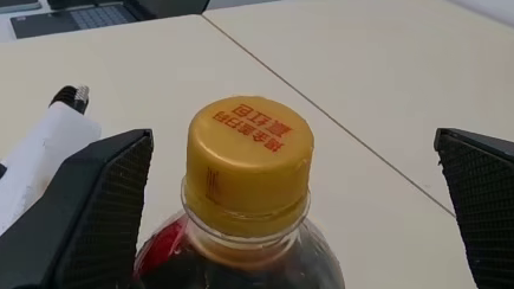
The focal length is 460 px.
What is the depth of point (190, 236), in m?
0.10
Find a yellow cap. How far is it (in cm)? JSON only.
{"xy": [248, 143], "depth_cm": 8.6}
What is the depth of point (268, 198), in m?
0.08
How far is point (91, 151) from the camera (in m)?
0.08
